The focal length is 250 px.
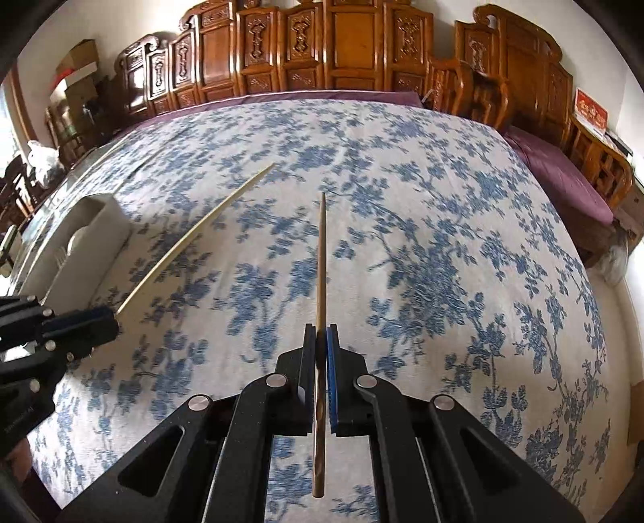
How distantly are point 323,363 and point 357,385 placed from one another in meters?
0.030

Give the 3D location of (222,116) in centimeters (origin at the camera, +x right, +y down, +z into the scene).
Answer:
(-22.2, -35.2, 45.0)

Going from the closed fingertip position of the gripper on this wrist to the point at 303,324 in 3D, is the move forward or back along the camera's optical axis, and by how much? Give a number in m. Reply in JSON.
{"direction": "forward", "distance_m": 0.033}

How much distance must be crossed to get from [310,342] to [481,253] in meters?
0.177

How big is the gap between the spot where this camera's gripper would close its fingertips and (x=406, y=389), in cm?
6.2

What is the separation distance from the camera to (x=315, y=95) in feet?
2.699

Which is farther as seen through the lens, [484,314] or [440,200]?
[440,200]

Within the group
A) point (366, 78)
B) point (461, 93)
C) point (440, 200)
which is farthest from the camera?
point (366, 78)

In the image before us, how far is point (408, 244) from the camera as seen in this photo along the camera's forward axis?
198mm

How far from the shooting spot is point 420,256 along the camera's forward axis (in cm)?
19.0

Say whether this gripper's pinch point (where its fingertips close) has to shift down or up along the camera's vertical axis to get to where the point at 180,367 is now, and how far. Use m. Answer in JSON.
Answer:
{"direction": "down", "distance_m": 0.031}

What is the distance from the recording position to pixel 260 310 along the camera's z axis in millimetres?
169

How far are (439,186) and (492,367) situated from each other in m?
0.199

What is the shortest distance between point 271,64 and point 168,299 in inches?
48.09

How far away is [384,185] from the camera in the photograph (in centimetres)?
24.6

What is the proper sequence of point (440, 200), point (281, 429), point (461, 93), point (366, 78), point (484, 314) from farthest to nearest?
point (366, 78) → point (461, 93) → point (440, 200) → point (484, 314) → point (281, 429)

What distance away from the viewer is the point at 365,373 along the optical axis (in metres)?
0.089

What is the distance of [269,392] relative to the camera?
0.239 ft

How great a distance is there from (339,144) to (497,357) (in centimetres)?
31.0

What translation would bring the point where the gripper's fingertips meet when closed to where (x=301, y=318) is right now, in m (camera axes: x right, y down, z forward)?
(-0.014, -0.005, 0.036)

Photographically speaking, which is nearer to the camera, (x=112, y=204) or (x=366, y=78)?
(x=112, y=204)

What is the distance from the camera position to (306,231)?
0.212 m

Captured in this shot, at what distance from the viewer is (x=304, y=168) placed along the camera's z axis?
0.273m

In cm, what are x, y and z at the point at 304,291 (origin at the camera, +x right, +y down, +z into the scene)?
(-1.2, 1.4, 17.7)

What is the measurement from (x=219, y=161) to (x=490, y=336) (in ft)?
1.222

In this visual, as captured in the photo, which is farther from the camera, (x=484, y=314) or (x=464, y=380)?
(x=484, y=314)

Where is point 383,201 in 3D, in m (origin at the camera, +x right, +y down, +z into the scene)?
(0.061, -0.068, 0.231)
